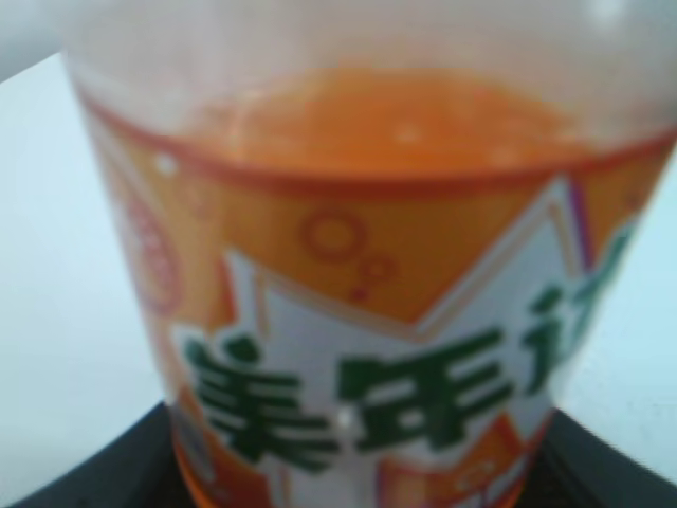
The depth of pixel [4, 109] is 35.6 centimetres.
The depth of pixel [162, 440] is 8.3 centimetres.
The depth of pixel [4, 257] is 25.1 centimetres.
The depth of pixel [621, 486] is 6.9 centimetres.
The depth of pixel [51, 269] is 24.6 centimetres.
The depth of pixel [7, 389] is 19.7 centimetres.
